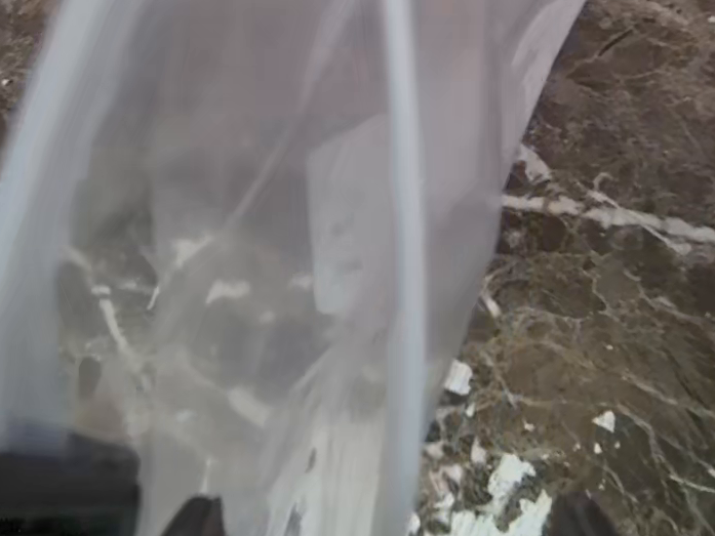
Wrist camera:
- depth to pixel column 526, row 348: 10 in
- depth to pixel column 525, row 178: 11 in
- camera range to pixel column 569, row 357: 10 in
- real distance pixel column 526, row 348 to pixel column 696, row 131: 4 in
- pixel column 522, row 484 range from camera: 10 in
- pixel column 635, row 34 depth from viewpoint: 11 in
- estimated 3D distance, pixel column 242, row 529 to pixel column 635, row 34: 10 in
- distance camera to pixel column 242, row 529: 11 in
